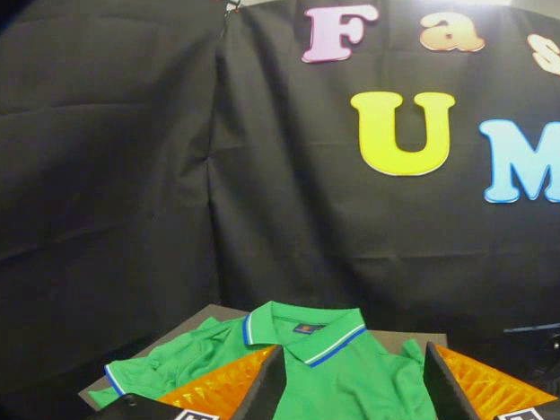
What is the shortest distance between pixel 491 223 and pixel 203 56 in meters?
1.121

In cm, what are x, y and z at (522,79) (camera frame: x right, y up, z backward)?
(74.4, 54.0, -63.2)

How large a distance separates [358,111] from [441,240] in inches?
20.57

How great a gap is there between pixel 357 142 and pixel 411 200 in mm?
260

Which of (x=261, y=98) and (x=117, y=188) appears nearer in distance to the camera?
(x=117, y=188)

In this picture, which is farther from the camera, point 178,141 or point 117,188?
point 178,141

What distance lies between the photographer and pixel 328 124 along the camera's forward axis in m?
0.863

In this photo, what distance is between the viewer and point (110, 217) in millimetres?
674

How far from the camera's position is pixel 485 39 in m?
0.674

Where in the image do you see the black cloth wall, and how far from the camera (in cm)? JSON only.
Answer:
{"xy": [137, 186], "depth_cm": 73.4}

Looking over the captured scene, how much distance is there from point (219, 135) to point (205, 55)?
13.81 inches

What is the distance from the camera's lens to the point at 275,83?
895 millimetres

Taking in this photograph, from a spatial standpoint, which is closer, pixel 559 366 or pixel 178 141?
pixel 559 366

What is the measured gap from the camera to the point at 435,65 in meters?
0.762

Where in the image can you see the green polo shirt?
(326, 419)

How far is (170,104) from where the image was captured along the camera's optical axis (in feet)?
2.601

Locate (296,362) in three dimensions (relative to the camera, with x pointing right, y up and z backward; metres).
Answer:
(0.009, -0.199, -0.298)

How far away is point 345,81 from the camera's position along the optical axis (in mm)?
853

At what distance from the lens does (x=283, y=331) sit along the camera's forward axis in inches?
14.66
